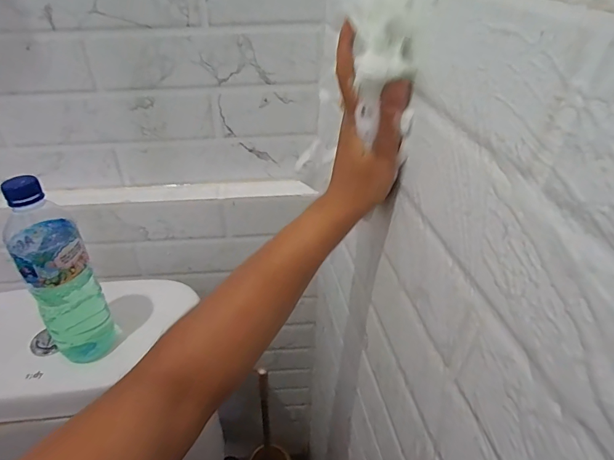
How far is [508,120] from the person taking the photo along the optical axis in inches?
8.01

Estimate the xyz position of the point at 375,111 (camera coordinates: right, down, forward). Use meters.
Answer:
(0.052, -0.091, 0.307)

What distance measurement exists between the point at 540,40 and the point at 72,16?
51.5 centimetres

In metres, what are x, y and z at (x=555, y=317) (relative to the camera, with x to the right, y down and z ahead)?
(0.110, 0.039, 0.186)

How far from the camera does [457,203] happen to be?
0.25 metres

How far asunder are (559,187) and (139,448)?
0.29m

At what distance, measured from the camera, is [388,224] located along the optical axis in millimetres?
366

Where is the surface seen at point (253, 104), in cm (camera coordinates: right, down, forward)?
(-7.7, -17.8, 56.0)

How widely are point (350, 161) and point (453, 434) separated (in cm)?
21.4

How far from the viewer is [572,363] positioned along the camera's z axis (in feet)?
0.59

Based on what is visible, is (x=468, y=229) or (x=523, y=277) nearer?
(x=523, y=277)

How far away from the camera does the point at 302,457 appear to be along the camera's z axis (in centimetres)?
113.3

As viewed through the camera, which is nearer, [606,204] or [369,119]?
[606,204]

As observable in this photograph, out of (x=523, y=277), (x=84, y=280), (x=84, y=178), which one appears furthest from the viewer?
(x=84, y=178)

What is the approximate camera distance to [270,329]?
0.34m

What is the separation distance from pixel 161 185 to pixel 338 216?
37.9 centimetres

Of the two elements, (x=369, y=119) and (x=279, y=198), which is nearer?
(x=369, y=119)

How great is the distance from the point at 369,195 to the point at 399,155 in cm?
3.9

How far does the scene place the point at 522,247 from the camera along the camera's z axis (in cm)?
20.2

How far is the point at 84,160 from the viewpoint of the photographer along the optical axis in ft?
1.87

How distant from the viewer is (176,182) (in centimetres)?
61.4

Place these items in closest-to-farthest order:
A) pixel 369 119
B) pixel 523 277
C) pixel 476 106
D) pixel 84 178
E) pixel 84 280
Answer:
pixel 523 277 < pixel 476 106 < pixel 369 119 < pixel 84 280 < pixel 84 178

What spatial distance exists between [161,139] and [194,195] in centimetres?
9.4
